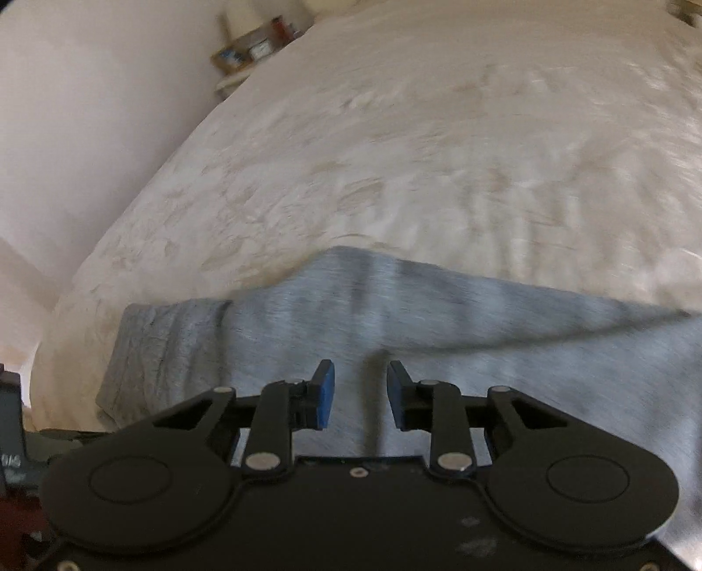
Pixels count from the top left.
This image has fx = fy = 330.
Let me check the distance from the point at column 428, row 276 to the point at column 276, row 115. Measure in m.

Around 0.532 m

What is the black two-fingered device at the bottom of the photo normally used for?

It is used to grasp and hold objects.

How far is the point seen at column 255, row 48 from where the picture was taken in m?

Around 1.172 m

How far away does the point at column 428, row 276 sit from the point where this was shot in m?

Around 0.260 m

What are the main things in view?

gripper, grey cloth, cream bedding, pale wall

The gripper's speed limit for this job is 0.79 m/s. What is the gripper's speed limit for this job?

The gripper's speed limit is 0.79 m/s.

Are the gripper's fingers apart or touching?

apart

